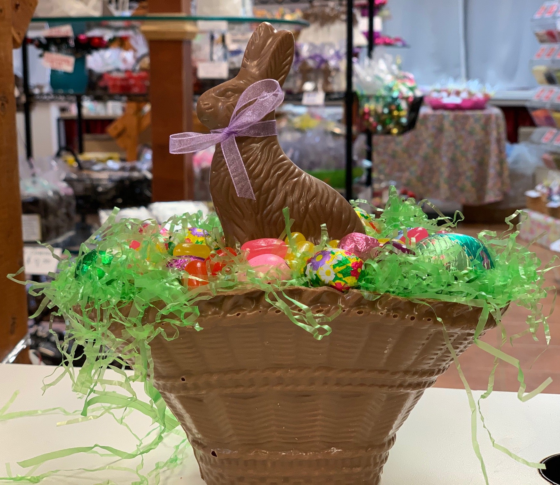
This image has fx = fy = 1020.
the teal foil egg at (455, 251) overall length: 5cm
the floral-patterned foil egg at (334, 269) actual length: 4cm
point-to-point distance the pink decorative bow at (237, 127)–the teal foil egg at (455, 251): 18cm
